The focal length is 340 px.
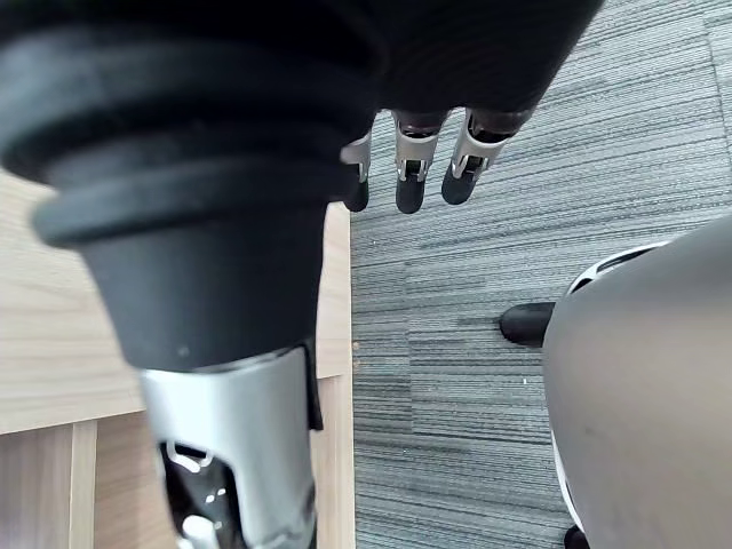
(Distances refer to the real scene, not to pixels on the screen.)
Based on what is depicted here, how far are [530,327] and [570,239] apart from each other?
170 millimetres

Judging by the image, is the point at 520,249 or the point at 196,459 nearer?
the point at 196,459

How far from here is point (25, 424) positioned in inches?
8.75

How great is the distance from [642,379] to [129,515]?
405 mm

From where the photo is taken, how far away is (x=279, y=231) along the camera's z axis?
5.2 centimetres

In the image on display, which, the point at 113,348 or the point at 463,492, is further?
the point at 463,492

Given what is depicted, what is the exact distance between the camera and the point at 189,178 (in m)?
0.046

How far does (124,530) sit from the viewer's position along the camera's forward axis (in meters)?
0.305

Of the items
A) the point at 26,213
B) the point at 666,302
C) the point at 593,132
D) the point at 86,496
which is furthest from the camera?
the point at 593,132

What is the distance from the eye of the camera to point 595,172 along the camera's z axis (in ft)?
1.861

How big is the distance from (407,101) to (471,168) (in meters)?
0.089

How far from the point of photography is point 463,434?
1.943 feet

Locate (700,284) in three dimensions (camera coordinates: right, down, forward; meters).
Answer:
(0.135, -0.001, 0.133)

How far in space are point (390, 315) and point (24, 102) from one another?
650 millimetres

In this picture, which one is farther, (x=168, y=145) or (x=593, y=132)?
(x=593, y=132)

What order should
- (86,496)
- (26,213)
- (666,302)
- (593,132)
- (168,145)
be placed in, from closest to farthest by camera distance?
(168,145) → (666,302) → (26,213) → (86,496) → (593,132)

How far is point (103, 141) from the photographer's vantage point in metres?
0.044

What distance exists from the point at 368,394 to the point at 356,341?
10.5cm

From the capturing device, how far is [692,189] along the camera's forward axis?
50.8cm

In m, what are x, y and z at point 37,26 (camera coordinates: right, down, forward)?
(-0.036, -0.029, 0.037)

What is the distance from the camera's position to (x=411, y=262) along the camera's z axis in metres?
0.676

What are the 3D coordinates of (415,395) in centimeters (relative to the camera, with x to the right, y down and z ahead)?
(11.0, 20.0, 63.6)

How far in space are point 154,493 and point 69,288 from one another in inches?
8.75
